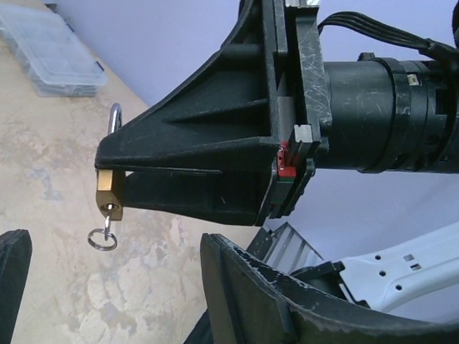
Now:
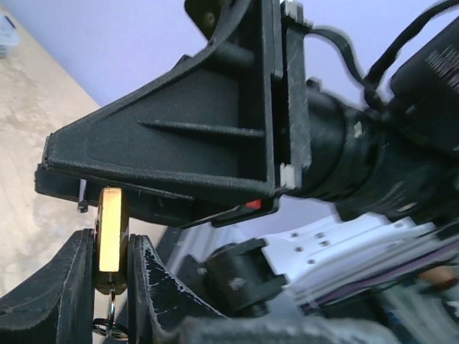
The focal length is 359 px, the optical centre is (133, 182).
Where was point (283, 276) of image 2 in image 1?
[362, 304]
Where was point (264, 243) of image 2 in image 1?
[342, 267]
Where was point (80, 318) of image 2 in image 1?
on the gripper
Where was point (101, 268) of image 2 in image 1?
moved
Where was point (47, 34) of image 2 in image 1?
[132, 74]
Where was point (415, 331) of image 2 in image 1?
out of view
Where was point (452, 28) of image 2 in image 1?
moved
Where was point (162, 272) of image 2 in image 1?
on the gripper
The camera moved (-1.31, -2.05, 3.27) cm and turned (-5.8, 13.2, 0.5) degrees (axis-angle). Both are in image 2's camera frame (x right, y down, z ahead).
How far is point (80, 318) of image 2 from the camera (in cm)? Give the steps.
In image 1: it moves with the camera, so can't triangulate
Depth by eye ≈ 7.9 cm
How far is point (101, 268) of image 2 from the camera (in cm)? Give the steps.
In image 1: it moved, so can't triangulate
Depth by eye ≈ 11.6 cm
